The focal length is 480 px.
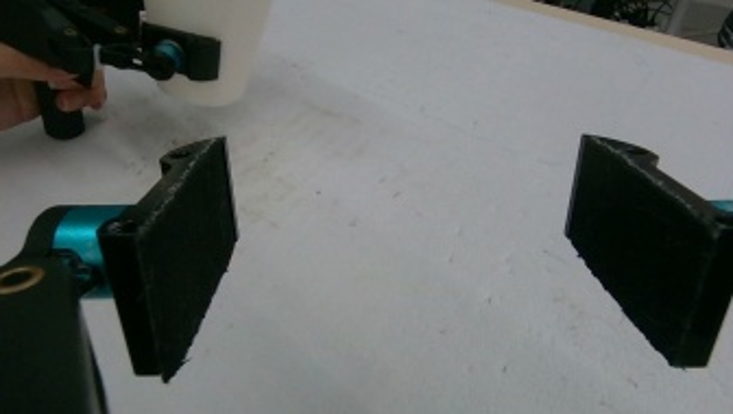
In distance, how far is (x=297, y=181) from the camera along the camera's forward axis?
0.912ft

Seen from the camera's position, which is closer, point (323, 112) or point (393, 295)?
point (393, 295)

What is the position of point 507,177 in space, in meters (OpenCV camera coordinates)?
(0.082, -0.017, 0.277)

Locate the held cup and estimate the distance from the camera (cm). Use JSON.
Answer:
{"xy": [208, 5], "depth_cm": 23.2}

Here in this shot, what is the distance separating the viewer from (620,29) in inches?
16.13

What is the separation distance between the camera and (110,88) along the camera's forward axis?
1.179ft

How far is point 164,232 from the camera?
78 mm

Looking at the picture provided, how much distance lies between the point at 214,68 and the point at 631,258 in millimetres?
223

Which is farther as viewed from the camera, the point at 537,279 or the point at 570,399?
the point at 537,279

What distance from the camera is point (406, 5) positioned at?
1.499 feet

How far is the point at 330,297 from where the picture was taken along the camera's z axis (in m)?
0.22

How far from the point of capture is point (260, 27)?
26.0cm

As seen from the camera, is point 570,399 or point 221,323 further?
point 221,323

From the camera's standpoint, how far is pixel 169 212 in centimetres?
8.0

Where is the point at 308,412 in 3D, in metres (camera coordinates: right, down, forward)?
(-0.022, 0.079, 0.185)

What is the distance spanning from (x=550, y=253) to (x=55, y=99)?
0.30 metres

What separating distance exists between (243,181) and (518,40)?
26.7cm

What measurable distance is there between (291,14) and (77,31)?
259mm
